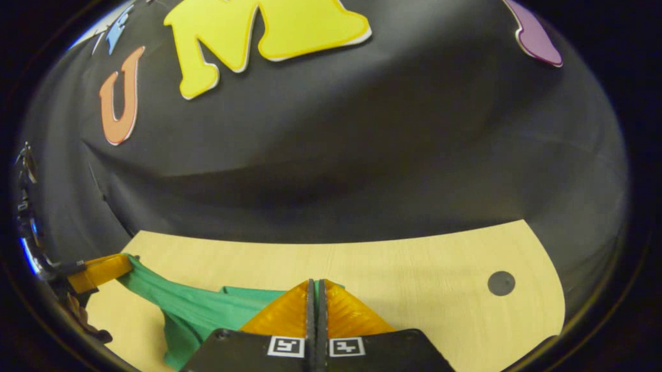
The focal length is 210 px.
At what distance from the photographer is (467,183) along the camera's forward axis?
0.931 ft

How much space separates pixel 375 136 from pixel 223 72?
0.258 metres

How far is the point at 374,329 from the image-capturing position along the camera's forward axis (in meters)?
0.071

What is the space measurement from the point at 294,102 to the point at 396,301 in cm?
34.7

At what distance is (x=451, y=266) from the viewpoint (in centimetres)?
26.9

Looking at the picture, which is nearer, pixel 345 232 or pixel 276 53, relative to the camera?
pixel 276 53

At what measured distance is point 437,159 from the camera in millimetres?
273

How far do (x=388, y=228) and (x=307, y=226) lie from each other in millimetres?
159

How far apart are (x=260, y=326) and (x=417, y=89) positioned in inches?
11.55

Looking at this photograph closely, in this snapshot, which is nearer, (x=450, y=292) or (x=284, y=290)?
(x=450, y=292)

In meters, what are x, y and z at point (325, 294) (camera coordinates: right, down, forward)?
(-0.003, 0.076, 0.110)

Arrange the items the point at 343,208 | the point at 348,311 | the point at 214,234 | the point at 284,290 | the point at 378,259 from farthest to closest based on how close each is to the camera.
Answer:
the point at 214,234, the point at 343,208, the point at 378,259, the point at 284,290, the point at 348,311

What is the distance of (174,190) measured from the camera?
15.91 inches

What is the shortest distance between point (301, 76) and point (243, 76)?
3.60 inches

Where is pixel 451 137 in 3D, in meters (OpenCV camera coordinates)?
(0.170, -0.078, 0.247)

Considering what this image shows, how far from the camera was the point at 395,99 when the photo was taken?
0.230m

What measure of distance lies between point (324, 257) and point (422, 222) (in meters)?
0.194

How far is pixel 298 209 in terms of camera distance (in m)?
0.379

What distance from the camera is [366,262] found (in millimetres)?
317

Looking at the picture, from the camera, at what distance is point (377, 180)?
0.314m

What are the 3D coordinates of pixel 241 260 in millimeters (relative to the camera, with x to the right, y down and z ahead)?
(-173, 165, 349)

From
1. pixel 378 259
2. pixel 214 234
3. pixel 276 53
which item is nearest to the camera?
pixel 276 53

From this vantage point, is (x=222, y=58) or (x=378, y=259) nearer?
(x=222, y=58)
